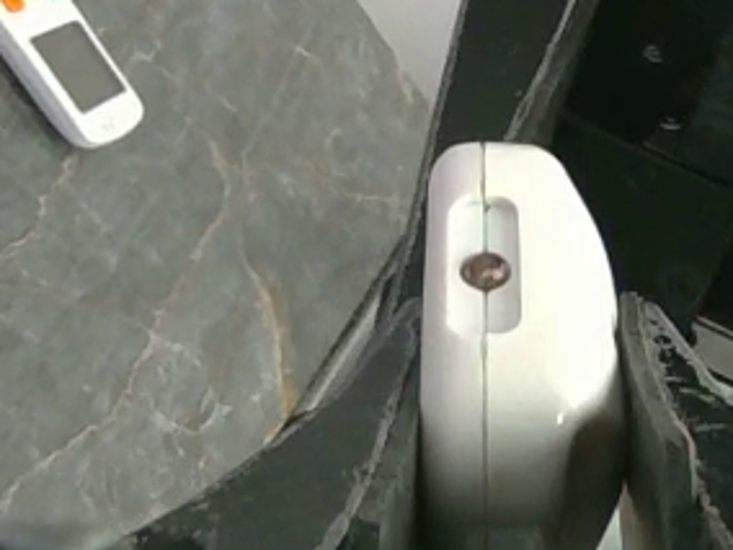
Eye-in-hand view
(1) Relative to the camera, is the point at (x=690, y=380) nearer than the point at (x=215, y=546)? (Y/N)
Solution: N.
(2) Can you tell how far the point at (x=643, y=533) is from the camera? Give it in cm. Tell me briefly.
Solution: Maybe 10.5 cm.
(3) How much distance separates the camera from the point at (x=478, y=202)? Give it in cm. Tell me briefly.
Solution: Approximately 11.8 cm.
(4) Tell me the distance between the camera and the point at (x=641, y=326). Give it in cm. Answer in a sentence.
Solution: It's roughly 12.5 cm from the lens.
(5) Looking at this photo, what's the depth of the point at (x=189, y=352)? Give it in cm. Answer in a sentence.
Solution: It's roughly 50.3 cm from the lens.
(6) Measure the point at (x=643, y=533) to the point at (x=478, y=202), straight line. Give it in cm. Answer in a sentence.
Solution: It comes to 3.7 cm.
